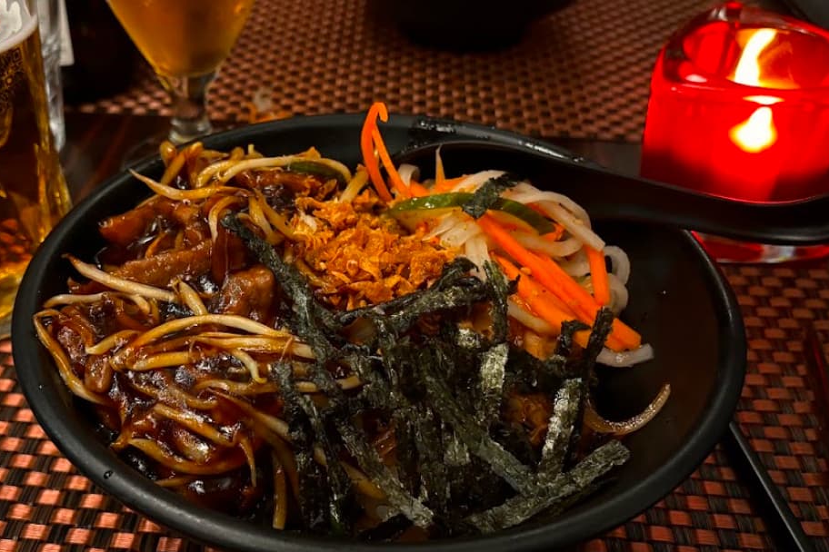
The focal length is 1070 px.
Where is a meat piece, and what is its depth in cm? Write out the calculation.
Position in the image: (147, 220)
Endpoints: (99, 231), (201, 209)
Span in the image = sqrt((201 - 99)^2 + (231 - 209)^2) = 104 px
Actual span ≈ 3.5 cm
Depth = focal length * actual span / span in the image = 1070 * 3.5 / 104 = 36.0 cm
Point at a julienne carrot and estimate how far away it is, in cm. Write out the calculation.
Position in the image: (559, 282)
Endpoints: (478, 220), (638, 346)
Span in the image = sqrt((638 - 478)^2 + (346 - 220)^2) = 204 px
Actual span ≈ 6.5 cm
Depth = focal length * actual span / span in the image = 1070 * 6.5 / 204 = 34.1 cm
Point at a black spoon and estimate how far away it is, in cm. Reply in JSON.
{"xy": [663, 199], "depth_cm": 35.0}
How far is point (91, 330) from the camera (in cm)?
31.8
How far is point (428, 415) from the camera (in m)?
0.301
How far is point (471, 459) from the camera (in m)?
0.297
